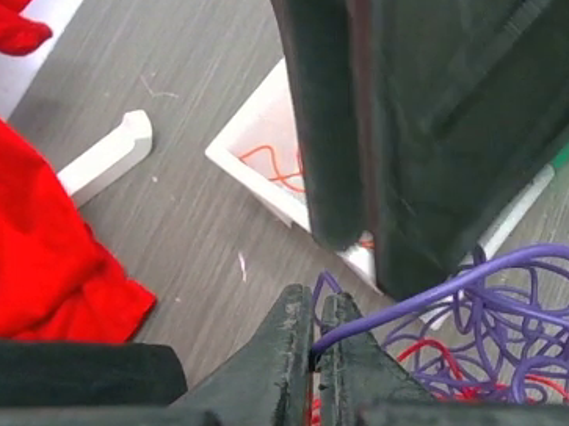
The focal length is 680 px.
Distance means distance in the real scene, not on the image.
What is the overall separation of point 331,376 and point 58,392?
223 mm

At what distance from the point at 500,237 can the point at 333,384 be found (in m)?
0.334

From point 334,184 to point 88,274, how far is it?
37.6cm

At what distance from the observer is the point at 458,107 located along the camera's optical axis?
12.7 centimetres

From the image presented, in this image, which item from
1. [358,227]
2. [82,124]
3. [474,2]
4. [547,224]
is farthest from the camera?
[82,124]

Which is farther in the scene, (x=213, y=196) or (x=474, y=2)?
(x=213, y=196)

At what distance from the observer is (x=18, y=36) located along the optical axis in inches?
21.32

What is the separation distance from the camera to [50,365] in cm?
29.3

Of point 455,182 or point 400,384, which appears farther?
point 455,182

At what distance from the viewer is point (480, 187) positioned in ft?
0.427

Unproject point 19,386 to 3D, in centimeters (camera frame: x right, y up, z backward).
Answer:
(-10.4, -6.9, -27.3)

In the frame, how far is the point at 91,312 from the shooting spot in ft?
1.695

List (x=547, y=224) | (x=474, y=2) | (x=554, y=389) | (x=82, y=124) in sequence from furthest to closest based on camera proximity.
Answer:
(x=82, y=124) > (x=547, y=224) > (x=554, y=389) > (x=474, y=2)

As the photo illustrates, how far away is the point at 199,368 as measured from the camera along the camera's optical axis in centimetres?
47.6

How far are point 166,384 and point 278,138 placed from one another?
0.200 meters

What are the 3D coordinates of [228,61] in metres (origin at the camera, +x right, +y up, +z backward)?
(-0.047, 0.130, -0.588)

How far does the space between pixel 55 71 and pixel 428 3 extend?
24.48 inches

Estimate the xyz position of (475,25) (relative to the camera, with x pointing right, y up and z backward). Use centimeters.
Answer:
(3.6, 3.5, -12.5)

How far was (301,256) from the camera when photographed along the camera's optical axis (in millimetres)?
478

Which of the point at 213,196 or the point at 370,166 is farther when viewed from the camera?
the point at 213,196

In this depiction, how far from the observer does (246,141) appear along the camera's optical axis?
0.456 meters

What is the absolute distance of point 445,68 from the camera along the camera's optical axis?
12.6 cm

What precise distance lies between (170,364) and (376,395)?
0.912 ft
